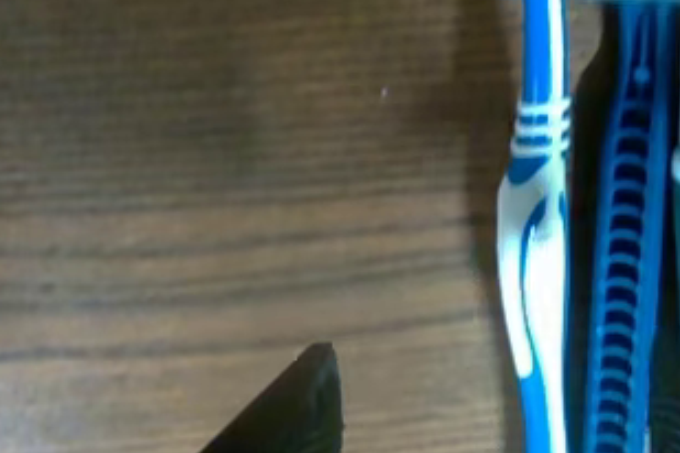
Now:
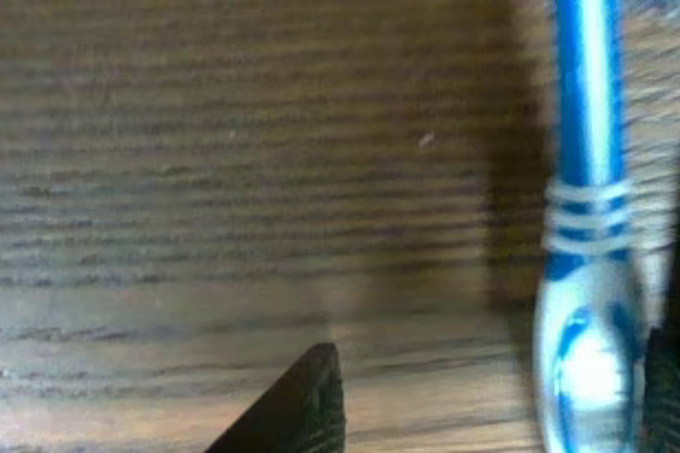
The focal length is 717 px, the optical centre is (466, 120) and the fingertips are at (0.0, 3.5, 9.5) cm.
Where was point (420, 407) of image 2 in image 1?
[390, 309]
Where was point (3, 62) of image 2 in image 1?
[66, 38]
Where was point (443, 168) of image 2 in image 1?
[399, 114]
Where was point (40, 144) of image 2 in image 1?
[92, 100]
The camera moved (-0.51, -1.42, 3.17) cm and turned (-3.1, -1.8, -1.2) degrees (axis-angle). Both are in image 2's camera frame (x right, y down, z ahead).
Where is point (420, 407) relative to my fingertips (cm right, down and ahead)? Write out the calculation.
Match in image 1: (390, 309)
Lens distortion: small
Without the rotation = (390, 309) rotated by (3.1, 1.8, 1.2) degrees = (410, 266)
Shift in y = 266 - 407 = -141 px
Pixels from centre = 266 - 120 = 146 px
Depth = (focal length * move down - pixels from centre * move ahead) / shift = (717 * (-1.42) - 146 * 3.17) / (-141) = (-1018.14 - 462.82) / (-141) = -1480.96 / (-141) = 10.5 cm
Right of the camera = (x - centre x) * depth / focal length = (420 - 466) * 10.5 / 717 = -0.7 cm
Down from the camera = (y - centre y) * depth / focal length = (407 - 120) * 10.5 / 717 = 4.2 cm
Offset = (right, down, depth) - fingertips = (-0.7, 4.2, 10.5) - (0.0, 3.5, 9.5) = (-0.7, 0.7, 1.0) cm
Between the fingers? maybe
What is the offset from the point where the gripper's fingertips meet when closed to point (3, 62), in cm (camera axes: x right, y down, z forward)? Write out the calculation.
Match in image 1: (66, 38)
Lens distortion: small
Without the rotation = (66, 38) rotated by (3.1, 1.8, 1.2) degrees = (94, -8)
Shift in x = 94 - 3 = 91 px
Pixels from centre = 94 - 466 = -372 px
Depth = (focal length * move right - pixels from centre * move ahead) / shift = (717 * (-0.51) - (-372) * 3.17) / 91 = (-365.67 - (-1179.24)) / 91 = 813.57 / 91 = 8.9 cm
Right of the camera = (x - centre x) * depth / focal length = (3 - 466) * 8.9 / 717 = -5.7 cm
Down from the camera = (y - centre y) * depth / focal length = (62 - 120) * 8.9 / 717 = -0.7 cm
Offset = (right, down, depth) - fingertips = (-5.7, -0.7, 8.9) - (0.0, 3.5, 9.5) = (-5.7, -4.2, -0.6) cm
Between the fingers? no
